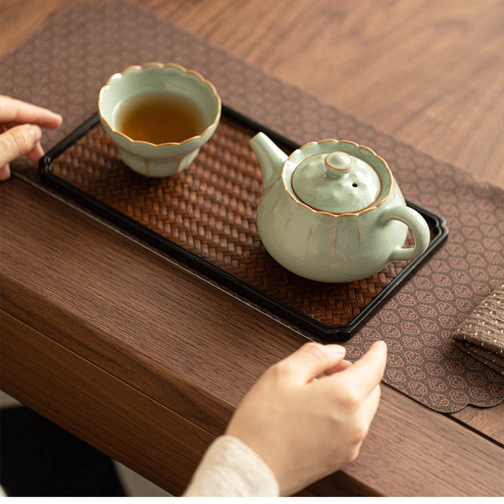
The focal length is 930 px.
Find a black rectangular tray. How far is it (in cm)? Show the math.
Location: (218, 270)
Opposite edges: (39, 166), (385, 298)
Size in pixels = sqrt((385 - 39)^2 + (298 - 166)^2) = 370 px
Physical size: about 26.6 cm
Depth = focal length * physical size / size in pixels = 930 * 26.6 / 370 = 66.9 cm
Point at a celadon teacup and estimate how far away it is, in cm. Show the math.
Location: (159, 84)
Opposite edges: (141, 66), (177, 172)
Size in pixels = sqrt((177 - 141)^2 + (172 - 66)^2) = 112 px
Physical size: about 8.3 cm
Depth = focal length * physical size / size in pixels = 930 * 8.3 / 112 = 68.9 cm
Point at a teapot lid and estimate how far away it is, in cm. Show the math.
Location: (336, 183)
Opposite edges: (292, 178), (381, 188)
Size in pixels = sqrt((381 - 292)^2 + (188 - 178)^2) = 90 px
Physical size: about 5.9 cm
Depth = focal length * physical size / size in pixels = 930 * 5.9 / 90 = 61.0 cm
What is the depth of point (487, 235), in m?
0.706
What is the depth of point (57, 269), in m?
0.658
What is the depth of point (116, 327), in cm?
62.9
